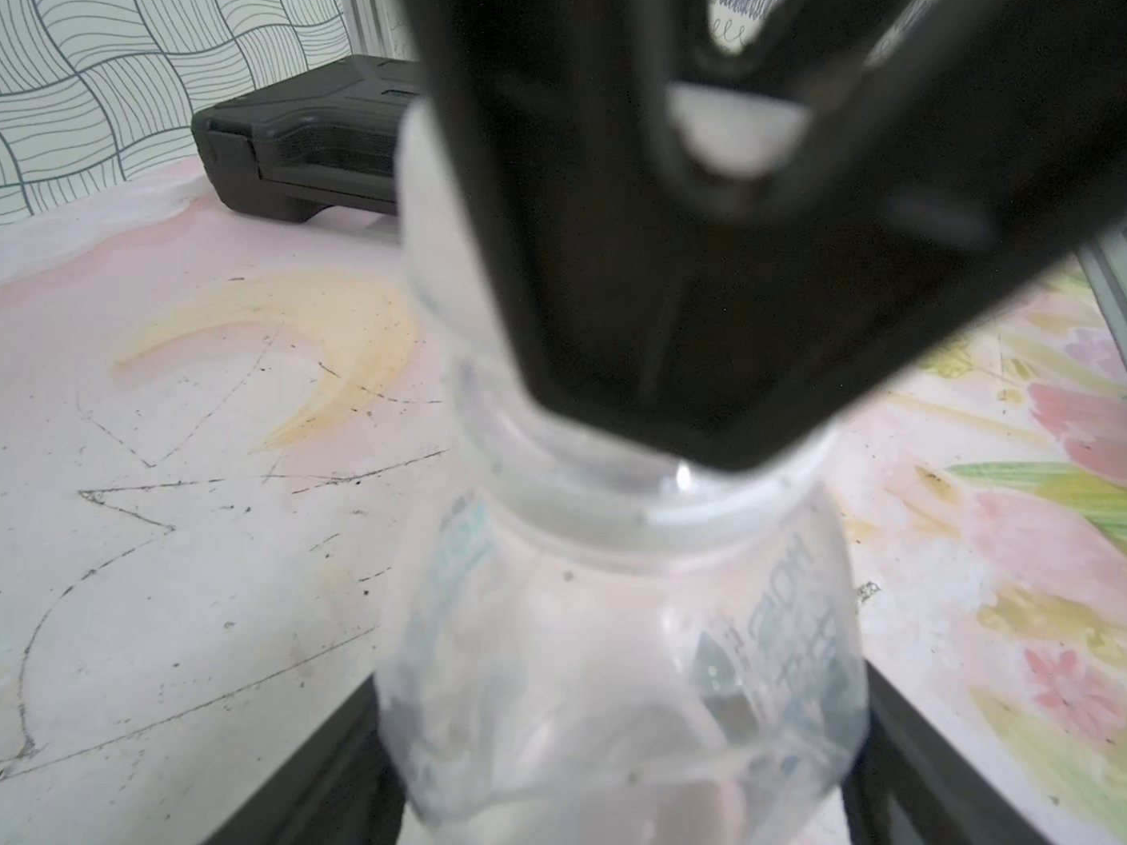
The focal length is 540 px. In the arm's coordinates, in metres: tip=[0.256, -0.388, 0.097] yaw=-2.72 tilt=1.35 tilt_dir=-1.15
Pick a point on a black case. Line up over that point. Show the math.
Black case: at (297, 145)
Going straight down, the gripper lands at: (623, 834)
Gap right in the picture ≈ -0.217 m
Gap up in the picture ≈ 0.337 m
Picture right, in the arm's axes = (cos(yaw), sin(yaw)) = (cos(-2.72), sin(-2.72)) = (-0.912, -0.409)
Picture up, in the arm's axes = (-sin(yaw), cos(yaw)) = (0.409, -0.912)
Move = gap right × picture right + gap up × picture up = -0.217 × (-0.912, -0.409) + 0.337 × (0.409, -0.912) = (0.336, -0.219) m
Goal = tip + move = (0.256, -0.388) + (0.336, -0.219) = (0.592, -0.607) m
Length of the move = √(0.336² + (-0.219)²) = 0.401 m
Lined up to begin with (within 0.02 m)? 0.401 ≥ 0.02, so no
